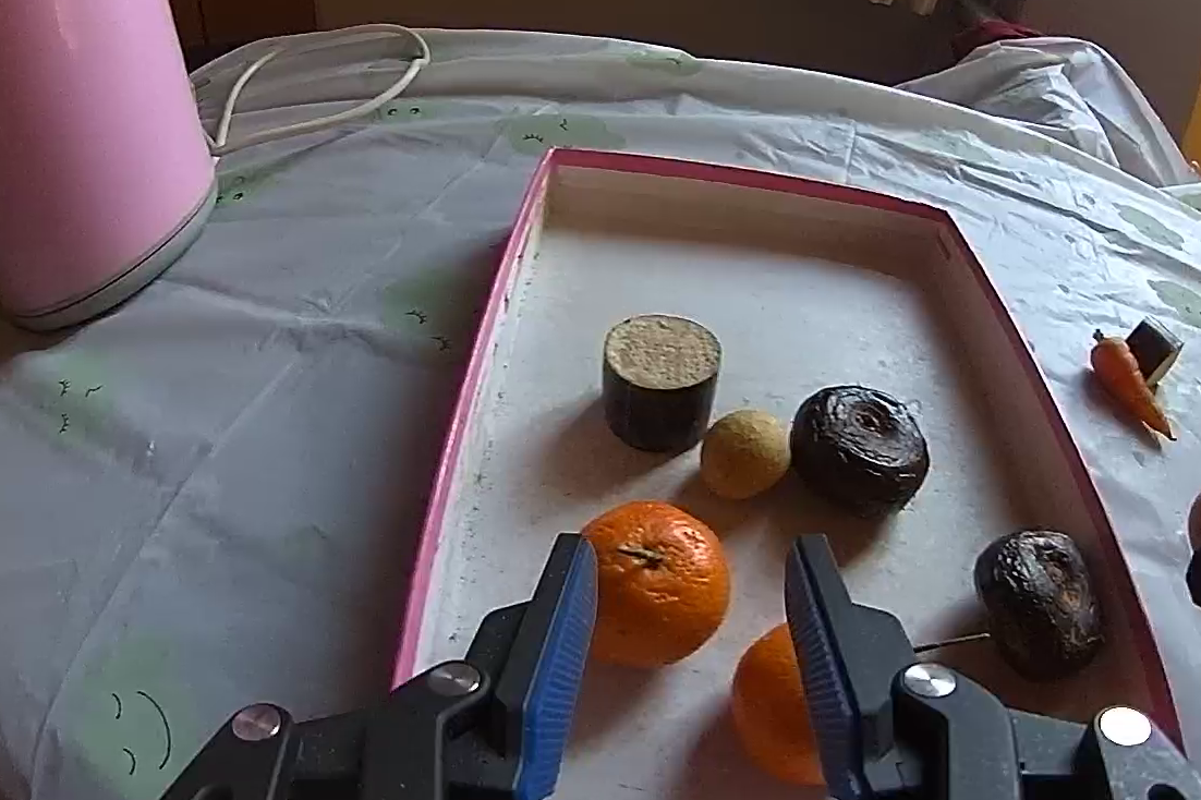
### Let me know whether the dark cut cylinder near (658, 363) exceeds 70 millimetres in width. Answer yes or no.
No.

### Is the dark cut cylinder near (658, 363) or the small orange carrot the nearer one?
The dark cut cylinder.

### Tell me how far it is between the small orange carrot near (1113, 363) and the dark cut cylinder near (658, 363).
Around 214 millimetres.

